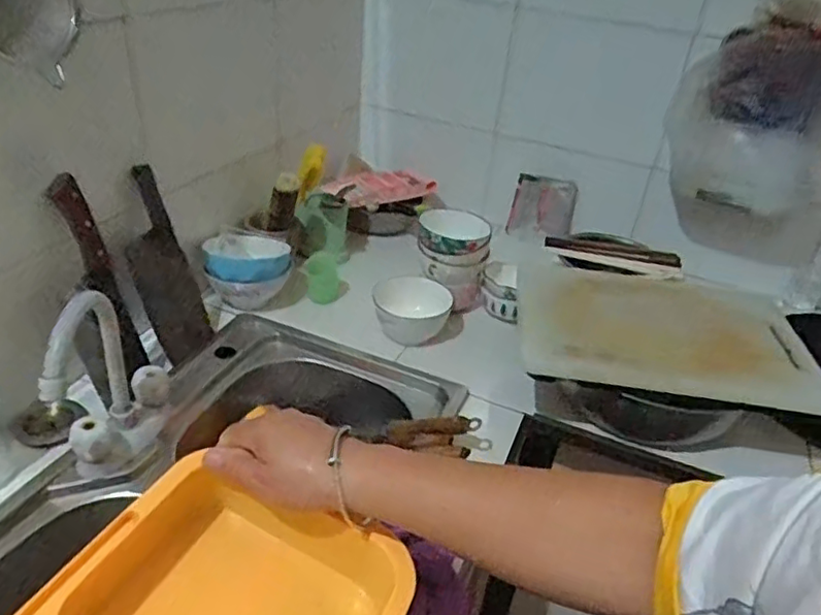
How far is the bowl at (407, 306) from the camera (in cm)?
106.1
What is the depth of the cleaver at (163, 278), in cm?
93.5
